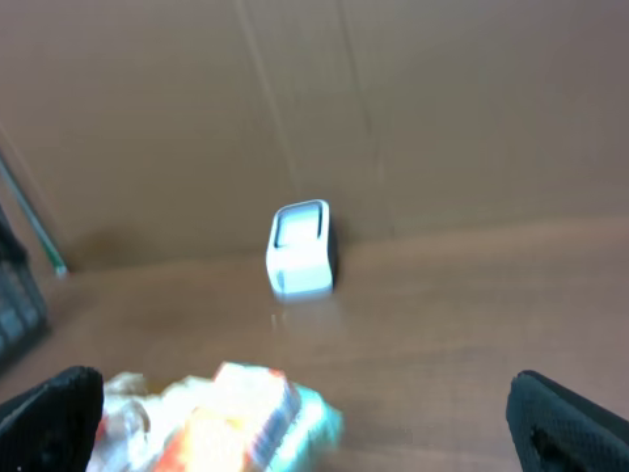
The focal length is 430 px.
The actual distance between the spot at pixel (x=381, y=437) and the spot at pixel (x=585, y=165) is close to 43.7 centimetres.
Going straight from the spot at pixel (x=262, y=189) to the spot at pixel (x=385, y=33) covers 31.3 centimetres.
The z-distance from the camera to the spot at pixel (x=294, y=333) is 52.1 centimetres.
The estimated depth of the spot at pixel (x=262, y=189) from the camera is 72.9 centimetres.
